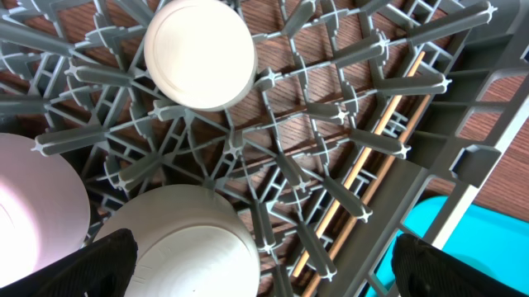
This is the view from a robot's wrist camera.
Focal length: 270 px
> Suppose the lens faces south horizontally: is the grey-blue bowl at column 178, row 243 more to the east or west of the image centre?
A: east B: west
A
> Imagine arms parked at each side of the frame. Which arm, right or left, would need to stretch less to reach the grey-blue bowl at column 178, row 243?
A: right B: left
B
